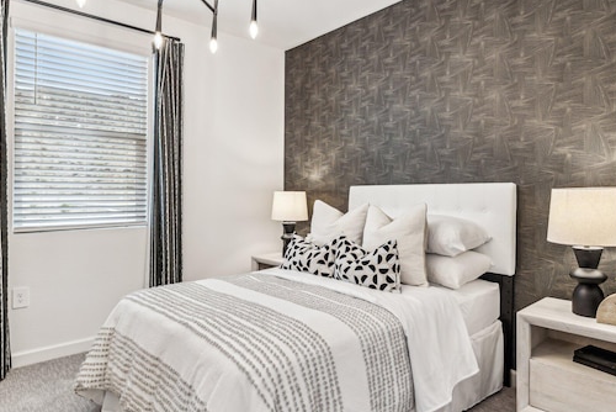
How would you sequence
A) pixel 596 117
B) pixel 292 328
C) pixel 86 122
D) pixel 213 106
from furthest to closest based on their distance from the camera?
1. pixel 213 106
2. pixel 86 122
3. pixel 596 117
4. pixel 292 328

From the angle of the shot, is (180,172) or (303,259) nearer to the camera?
(303,259)

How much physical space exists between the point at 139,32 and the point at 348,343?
9.86 ft

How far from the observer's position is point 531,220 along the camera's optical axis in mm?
2537

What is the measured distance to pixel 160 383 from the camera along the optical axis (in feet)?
5.93

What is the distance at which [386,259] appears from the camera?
7.75 ft

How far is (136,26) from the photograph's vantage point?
349 centimetres

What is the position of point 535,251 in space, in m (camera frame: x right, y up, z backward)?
(1.35, -0.27, -2.52)

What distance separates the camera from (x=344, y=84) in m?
3.77

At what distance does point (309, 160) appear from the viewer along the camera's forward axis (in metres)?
4.15

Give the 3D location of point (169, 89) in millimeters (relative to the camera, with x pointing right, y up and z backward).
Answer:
(-1113, 944, -3589)

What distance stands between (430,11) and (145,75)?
2287 millimetres

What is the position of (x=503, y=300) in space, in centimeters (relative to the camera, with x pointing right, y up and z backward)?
(121, -58, -266)

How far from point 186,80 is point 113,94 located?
60 centimetres

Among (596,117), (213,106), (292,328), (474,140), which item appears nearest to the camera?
(292,328)

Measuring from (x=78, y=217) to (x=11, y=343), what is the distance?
0.91m

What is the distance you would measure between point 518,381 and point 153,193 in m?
2.86

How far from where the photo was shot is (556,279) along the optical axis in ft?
7.99

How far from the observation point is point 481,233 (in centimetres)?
262

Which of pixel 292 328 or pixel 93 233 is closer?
pixel 292 328

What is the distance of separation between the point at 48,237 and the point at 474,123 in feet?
9.93

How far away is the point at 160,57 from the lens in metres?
3.55

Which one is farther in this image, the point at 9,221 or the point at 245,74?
the point at 245,74
